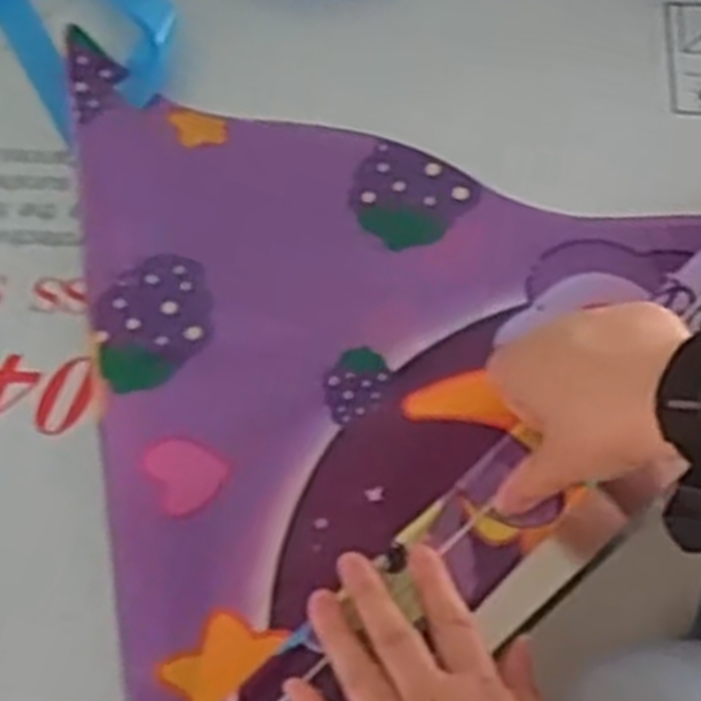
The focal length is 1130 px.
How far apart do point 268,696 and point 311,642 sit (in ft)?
0.100

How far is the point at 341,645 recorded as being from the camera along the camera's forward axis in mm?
523

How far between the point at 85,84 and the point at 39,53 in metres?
0.040

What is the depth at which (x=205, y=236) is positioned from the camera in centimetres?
64.0

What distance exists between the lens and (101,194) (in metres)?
0.659

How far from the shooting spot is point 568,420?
481mm

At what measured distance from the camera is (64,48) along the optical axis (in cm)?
69.7

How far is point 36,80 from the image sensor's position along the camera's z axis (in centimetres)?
69.9

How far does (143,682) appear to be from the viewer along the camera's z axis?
21.06 inches

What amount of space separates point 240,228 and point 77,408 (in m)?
0.132

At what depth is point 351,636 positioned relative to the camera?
0.525 m

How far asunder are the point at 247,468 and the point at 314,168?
18.5cm

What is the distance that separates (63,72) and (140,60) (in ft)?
0.147

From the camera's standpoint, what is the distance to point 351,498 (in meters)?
0.566

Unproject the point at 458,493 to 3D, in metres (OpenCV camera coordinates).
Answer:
(0.054, 0.071, 0.557)

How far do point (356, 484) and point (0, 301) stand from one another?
223 mm

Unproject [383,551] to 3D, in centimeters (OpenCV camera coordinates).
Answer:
(1.7, 9.8, 55.2)

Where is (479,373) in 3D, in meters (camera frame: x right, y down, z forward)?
(0.067, 0.012, 0.578)
